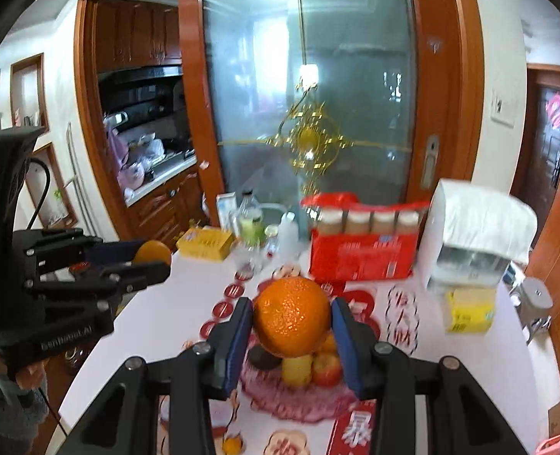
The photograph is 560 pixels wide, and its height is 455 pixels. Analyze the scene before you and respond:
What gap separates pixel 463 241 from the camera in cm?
38.5

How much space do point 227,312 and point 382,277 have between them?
1.383 ft

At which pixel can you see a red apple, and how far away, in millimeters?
[326, 369], 355 millimeters

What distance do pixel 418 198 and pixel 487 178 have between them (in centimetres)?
23.6

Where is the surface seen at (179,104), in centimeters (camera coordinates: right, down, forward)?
(-102.7, -126.2, 200.9)

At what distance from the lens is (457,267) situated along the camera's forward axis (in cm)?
44.4

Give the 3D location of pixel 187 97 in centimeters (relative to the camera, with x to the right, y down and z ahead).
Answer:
(-30.4, -42.5, 64.2)

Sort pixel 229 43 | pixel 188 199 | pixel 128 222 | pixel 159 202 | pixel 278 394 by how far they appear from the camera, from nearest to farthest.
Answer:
pixel 278 394 < pixel 229 43 < pixel 128 222 < pixel 159 202 < pixel 188 199

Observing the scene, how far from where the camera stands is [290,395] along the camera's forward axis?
14.36 inches

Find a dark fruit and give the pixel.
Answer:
(262, 358)

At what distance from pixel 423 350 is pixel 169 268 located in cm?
52.7

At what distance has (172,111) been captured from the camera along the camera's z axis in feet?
6.693

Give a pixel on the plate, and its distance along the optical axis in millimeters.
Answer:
[310, 408], 341 millimeters

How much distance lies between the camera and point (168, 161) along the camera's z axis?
1618mm

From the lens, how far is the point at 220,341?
81mm

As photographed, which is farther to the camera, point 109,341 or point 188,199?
point 188,199

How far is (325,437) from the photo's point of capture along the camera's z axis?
284 mm

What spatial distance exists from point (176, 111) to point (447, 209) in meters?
2.467

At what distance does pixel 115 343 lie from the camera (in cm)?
46.6

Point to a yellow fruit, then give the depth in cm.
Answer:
(298, 369), 35.5 cm

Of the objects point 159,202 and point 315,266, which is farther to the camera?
point 159,202
